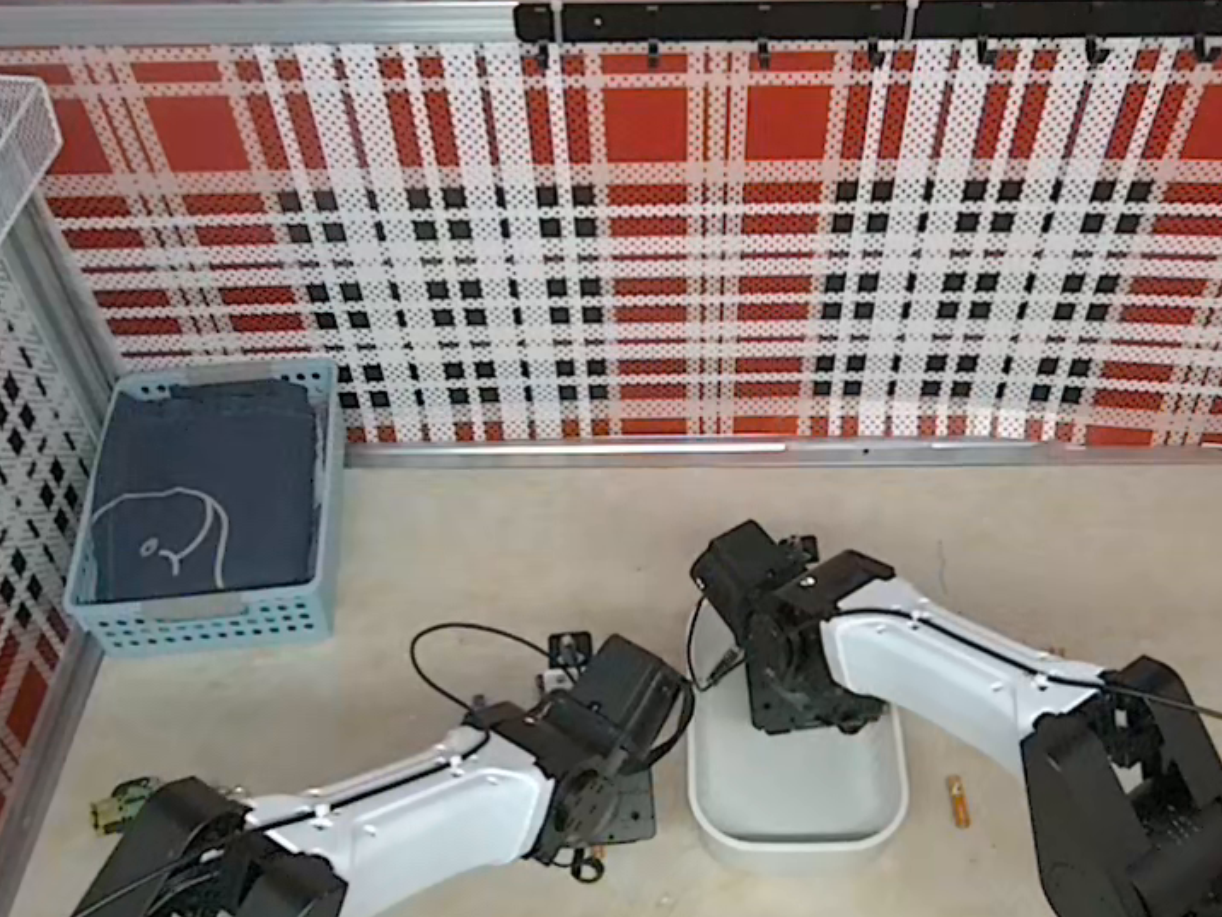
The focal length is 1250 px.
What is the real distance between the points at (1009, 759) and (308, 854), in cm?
35.4
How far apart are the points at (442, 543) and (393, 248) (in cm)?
26.7
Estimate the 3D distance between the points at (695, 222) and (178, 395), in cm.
52.4
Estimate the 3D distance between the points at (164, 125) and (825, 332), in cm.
60.0
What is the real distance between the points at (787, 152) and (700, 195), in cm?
8.3
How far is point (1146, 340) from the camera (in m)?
1.201
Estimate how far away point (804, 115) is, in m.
1.006
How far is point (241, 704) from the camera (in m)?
1.064
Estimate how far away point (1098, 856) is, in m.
0.592
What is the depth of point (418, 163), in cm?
104.0
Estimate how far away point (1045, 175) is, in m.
1.059
